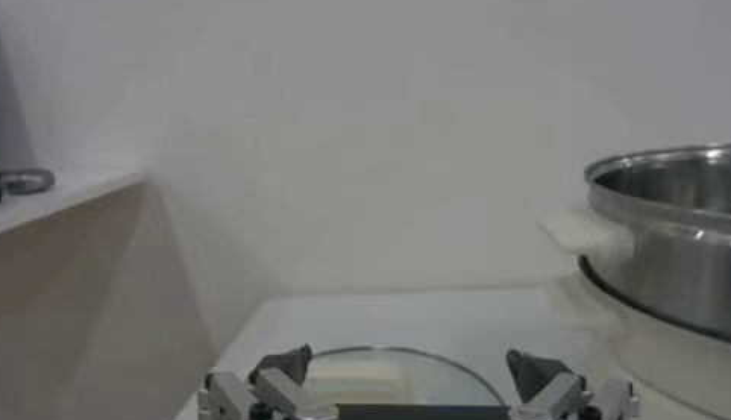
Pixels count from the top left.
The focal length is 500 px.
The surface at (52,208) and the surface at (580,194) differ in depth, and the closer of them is the surface at (52,208).
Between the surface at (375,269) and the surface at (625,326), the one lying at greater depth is the surface at (375,269).
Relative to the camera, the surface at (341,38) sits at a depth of 67 centimeters.
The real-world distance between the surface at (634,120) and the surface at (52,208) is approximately 71 centimeters.
